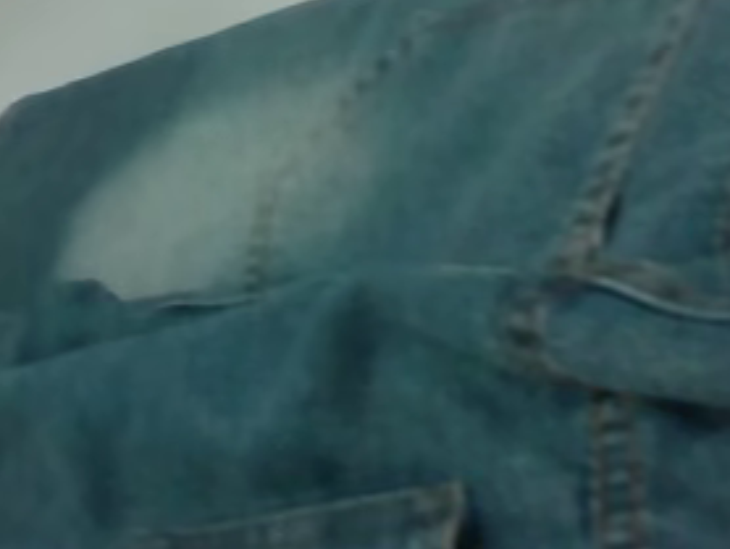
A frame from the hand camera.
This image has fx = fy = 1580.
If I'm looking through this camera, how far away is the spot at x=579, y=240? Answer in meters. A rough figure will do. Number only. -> 0.34
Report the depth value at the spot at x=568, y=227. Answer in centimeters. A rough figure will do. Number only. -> 35
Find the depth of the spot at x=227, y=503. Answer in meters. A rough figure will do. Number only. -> 0.36
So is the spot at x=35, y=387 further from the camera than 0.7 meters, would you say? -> Nope
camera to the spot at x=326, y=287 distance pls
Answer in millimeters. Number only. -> 346
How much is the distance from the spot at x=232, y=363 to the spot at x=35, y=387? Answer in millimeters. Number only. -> 78
